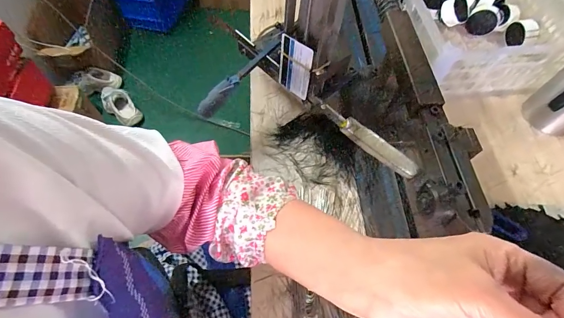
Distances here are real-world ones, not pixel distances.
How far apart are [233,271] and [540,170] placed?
0.50 m

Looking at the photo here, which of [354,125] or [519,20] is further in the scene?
[519,20]

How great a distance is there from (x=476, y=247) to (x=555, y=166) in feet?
1.44

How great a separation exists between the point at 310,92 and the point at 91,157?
32.0cm

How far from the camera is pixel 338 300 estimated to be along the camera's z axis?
23.5 centimetres

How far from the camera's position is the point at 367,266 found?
0.689 feet

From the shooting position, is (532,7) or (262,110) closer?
(262,110)

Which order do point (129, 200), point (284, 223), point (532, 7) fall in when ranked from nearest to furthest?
point (129, 200) < point (284, 223) < point (532, 7)

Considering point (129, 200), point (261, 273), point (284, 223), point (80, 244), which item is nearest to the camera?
point (80, 244)

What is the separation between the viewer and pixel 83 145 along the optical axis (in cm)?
20.7

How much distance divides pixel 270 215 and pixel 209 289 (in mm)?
242

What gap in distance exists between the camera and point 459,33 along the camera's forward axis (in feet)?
2.11

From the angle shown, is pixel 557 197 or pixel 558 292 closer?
pixel 558 292

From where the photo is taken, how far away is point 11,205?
6.08 inches

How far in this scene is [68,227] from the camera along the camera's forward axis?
17.5 centimetres

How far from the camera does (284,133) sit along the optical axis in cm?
52.4

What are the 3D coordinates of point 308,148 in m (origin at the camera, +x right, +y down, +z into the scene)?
(0.042, -0.018, 0.516)

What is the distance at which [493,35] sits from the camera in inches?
24.60

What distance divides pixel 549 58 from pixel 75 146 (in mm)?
642

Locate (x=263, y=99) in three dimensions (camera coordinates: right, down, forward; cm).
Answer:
(-3.5, -10.7, 55.7)

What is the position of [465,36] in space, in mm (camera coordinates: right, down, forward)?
(360, -244, 642)

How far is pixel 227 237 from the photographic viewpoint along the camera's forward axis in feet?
1.02

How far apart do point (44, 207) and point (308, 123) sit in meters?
0.42
